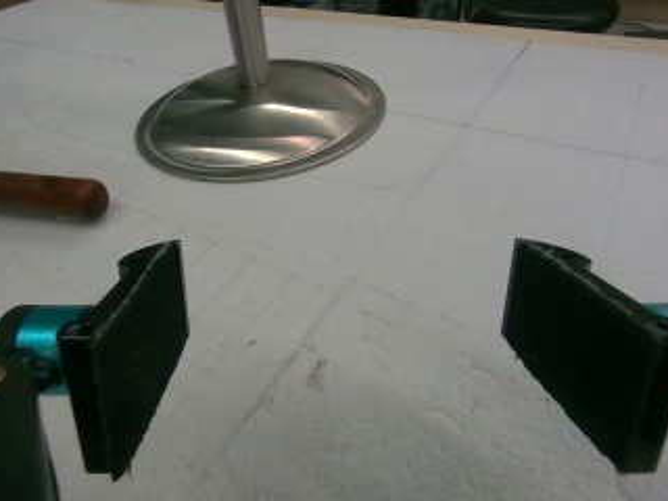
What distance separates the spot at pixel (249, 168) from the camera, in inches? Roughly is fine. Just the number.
9

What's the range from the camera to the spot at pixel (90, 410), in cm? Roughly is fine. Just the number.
6

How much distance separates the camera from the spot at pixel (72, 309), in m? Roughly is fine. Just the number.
0.07

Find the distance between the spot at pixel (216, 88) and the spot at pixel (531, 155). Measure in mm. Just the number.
177

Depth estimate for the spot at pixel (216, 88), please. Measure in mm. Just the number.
266

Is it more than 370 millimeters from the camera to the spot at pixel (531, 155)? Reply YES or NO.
NO

